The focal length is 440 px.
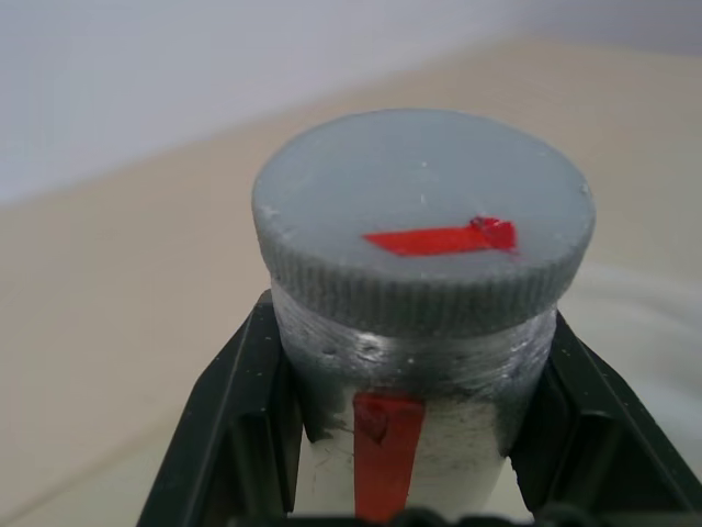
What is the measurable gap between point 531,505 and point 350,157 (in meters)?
0.064

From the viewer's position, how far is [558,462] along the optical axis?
6.4 cm

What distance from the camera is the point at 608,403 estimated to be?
0.061m

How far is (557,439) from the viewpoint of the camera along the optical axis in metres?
0.063

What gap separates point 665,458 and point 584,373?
1.4cm

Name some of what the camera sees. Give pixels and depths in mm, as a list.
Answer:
- grey ribbed lid (422,225): 55 mm

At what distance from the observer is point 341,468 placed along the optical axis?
7.3 cm

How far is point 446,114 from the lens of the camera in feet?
0.241

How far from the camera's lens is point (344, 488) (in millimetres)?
76

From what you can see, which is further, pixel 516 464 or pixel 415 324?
pixel 516 464

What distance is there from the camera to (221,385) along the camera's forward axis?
63mm

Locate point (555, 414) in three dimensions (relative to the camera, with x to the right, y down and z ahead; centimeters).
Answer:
(3.0, 2.2, 6.3)

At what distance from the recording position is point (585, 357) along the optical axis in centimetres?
6.9

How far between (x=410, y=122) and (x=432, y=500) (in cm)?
6.4

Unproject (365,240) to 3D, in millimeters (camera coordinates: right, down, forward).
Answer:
(2, -3, 53)

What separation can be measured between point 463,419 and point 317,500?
41 millimetres
